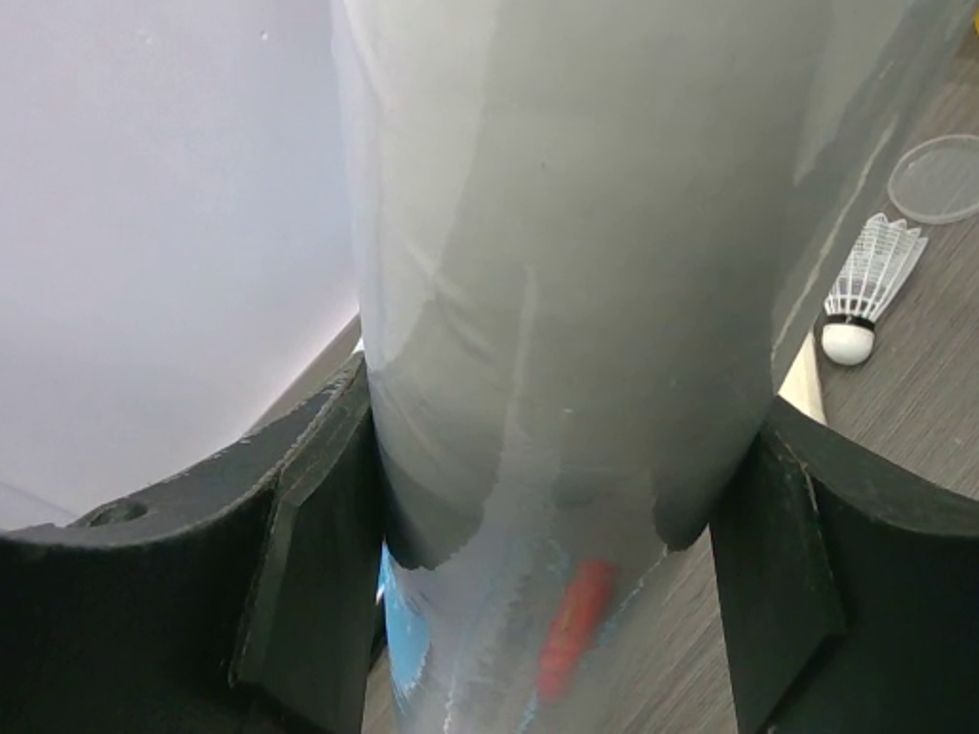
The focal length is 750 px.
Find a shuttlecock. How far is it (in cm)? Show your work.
Pixel: (879, 267)
Edge pixels: (831, 360), (902, 219)
Span in pixels = √((902 − 831)² + (360 − 219)²) = 158 px
Real span ≈ 8.5 cm
Depth = focal length × real span ÷ span in pixels = 750 × 8.5 ÷ 158 = 40.3 cm
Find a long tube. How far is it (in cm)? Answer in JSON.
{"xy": [643, 50], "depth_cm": 5.8}
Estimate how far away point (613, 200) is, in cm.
6.6
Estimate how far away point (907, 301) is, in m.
0.41
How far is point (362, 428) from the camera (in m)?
0.11
